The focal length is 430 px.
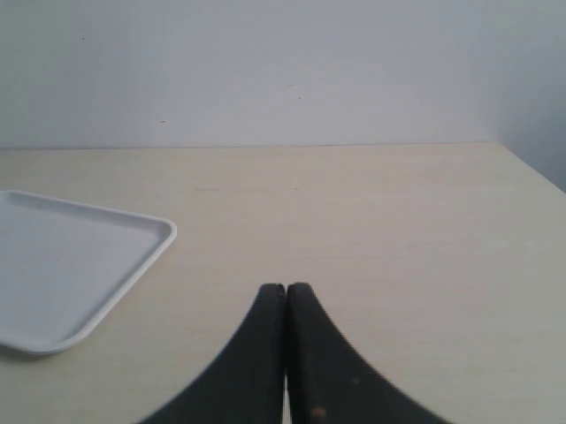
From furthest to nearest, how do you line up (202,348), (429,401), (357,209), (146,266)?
(357,209) > (146,266) > (202,348) > (429,401)

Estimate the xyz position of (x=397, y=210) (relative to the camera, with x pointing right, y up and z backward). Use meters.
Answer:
(0.143, -0.020, -0.539)

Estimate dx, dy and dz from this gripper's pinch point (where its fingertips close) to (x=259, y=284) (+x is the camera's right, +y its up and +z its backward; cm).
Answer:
(-2.2, -5.1, -29.1)

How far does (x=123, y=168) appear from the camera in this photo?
24.84 inches

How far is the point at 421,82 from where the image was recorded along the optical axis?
0.664 meters

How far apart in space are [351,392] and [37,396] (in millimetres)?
315

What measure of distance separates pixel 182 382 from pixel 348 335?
5.30 inches

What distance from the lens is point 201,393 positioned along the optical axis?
0.069 m

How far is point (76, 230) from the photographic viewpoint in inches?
19.00

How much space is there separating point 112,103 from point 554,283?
2.015 ft

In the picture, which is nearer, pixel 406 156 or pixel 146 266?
pixel 146 266

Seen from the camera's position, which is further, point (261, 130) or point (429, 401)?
point (261, 130)

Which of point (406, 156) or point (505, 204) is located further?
point (406, 156)

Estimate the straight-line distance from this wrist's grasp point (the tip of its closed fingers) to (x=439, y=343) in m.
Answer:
0.281

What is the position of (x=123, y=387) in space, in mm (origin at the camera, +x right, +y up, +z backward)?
(-112, -137, -312)

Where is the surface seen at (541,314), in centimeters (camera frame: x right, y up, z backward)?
(22.9, -10.6, -38.8)

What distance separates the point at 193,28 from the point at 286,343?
1.945ft

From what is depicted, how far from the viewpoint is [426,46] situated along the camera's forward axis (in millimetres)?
635

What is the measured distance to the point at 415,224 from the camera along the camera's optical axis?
0.512m

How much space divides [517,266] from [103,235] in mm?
435

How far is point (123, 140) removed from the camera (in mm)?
696

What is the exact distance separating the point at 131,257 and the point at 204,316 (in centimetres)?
11.8

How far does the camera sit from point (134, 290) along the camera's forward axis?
0.401 m

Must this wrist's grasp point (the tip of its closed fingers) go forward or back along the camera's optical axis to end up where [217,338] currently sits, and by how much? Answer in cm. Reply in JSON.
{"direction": "forward", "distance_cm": 23.3}

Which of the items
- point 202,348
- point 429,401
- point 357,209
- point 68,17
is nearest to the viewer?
point 429,401

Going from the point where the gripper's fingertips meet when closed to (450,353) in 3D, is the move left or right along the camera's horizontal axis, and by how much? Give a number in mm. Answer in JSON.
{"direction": "right", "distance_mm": 132}

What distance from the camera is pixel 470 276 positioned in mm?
431
